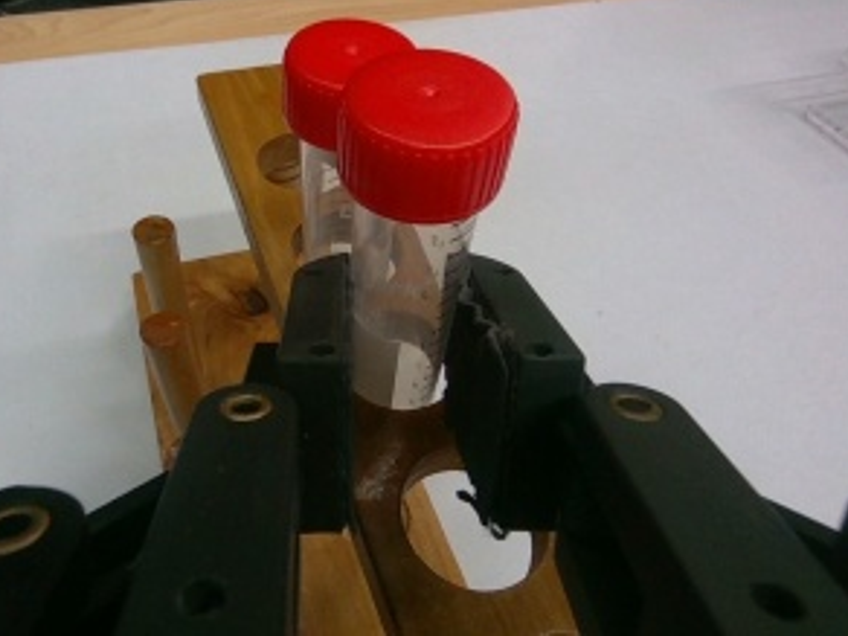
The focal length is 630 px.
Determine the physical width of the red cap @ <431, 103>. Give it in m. 0.018 metres
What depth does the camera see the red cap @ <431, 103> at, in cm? 6.7 centimetres
